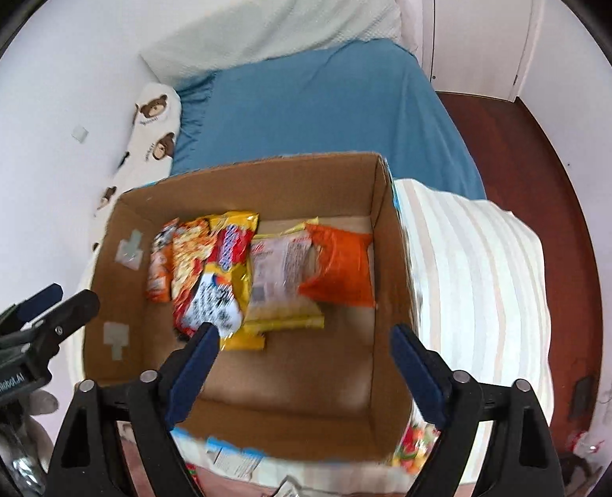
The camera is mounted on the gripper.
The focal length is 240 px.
**Question:** I want the depth gap: how far behind the open cardboard box at x=389, y=268 is the spot at pixel x=250, y=195, in cm? No need to be exact. Just the number.
**Answer:** 5

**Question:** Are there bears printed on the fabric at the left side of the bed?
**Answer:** Yes, the pale fabric there has brown bear faces on it.

**Question:** Along the viewing direction, how far away is the striped blanket at x=475, y=276, in cm? No need to be exact. Just the number.
**Answer:** 25

**Question:** What's the length of the vector from the striped blanket at x=475, y=276 to the yellow packet at x=231, y=276, in cm? No need to be exact. Just the number.
**Answer:** 29

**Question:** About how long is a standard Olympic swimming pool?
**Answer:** An Olympic swimming pool is 50 metres long.

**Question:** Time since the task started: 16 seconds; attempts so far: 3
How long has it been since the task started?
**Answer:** 16 seconds

**Question:** Which is farther out, the red-orange packet at x=191, y=260 or the spot at pixel x=193, y=122?
**Answer:** spot at pixel x=193, y=122

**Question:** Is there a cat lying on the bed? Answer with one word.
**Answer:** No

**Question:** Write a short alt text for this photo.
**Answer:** A robot's-eye view of snack packets in an open cardboard box, with a bed behind it.

